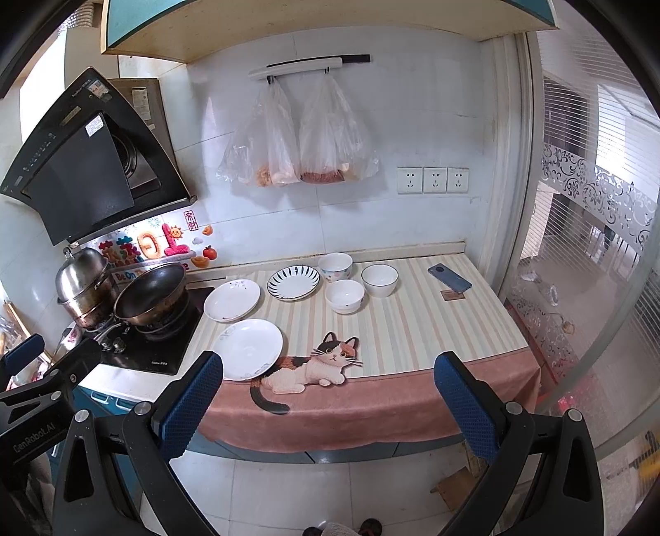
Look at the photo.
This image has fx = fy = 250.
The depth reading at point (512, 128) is 49.0 cm.
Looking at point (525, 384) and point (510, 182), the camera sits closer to point (525, 384).
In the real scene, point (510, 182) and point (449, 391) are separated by 78.8 cm, point to point.
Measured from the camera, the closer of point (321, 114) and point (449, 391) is point (449, 391).
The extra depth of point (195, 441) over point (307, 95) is 19.9 cm.
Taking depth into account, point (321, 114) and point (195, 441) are 124.2 cm apart.
